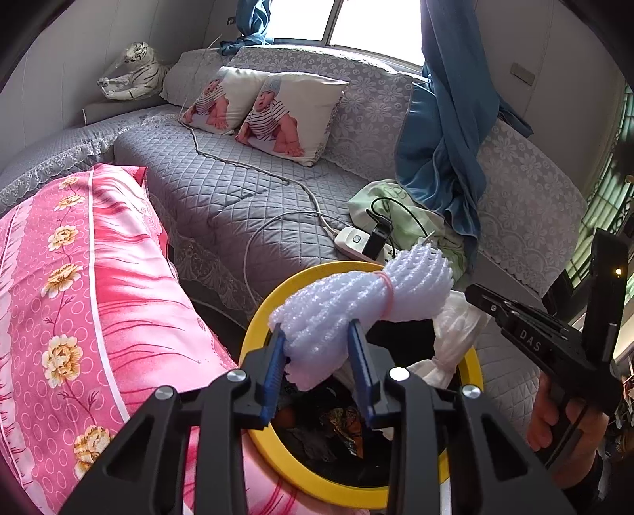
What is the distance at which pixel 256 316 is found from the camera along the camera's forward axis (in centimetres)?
21.2

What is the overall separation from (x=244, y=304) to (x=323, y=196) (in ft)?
1.160

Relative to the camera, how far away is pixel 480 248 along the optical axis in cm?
73.4

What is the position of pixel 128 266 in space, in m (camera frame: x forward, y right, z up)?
(0.206, -0.205, 0.004)

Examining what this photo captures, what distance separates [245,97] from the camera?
0.854 m

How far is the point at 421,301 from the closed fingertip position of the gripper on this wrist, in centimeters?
6.9

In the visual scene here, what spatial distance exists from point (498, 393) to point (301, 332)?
453 mm

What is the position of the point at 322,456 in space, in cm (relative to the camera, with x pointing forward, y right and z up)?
(30.3, 0.8, -29.6)

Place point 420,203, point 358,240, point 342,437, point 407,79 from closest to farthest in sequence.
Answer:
point 342,437, point 358,240, point 420,203, point 407,79

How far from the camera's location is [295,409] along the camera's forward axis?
0.348m

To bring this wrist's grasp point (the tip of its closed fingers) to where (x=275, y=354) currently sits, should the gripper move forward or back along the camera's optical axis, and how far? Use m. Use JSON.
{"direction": "back", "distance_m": 0.038}

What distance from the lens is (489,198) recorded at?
0.652 meters

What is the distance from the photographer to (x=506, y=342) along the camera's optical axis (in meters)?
0.419

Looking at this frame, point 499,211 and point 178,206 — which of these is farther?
point 499,211

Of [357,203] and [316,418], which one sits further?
[357,203]

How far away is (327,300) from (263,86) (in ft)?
3.535

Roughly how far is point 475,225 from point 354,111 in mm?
614

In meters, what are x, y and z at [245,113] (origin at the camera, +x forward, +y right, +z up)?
(0.891, -0.323, 0.697)

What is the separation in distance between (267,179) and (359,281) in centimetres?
59.3

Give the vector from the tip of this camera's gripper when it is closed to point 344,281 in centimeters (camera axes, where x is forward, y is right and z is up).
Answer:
(0.8, 1.5, 2.8)

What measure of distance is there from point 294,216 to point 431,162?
0.456 m

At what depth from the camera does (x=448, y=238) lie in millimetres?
563

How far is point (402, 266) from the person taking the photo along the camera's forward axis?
15.4cm

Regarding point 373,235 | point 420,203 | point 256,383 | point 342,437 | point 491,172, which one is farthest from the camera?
point 491,172

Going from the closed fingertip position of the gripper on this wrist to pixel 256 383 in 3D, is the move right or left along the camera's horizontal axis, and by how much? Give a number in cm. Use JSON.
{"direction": "left", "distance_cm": 2.0}

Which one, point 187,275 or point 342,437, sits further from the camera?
point 187,275

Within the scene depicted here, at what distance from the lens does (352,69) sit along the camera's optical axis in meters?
0.761
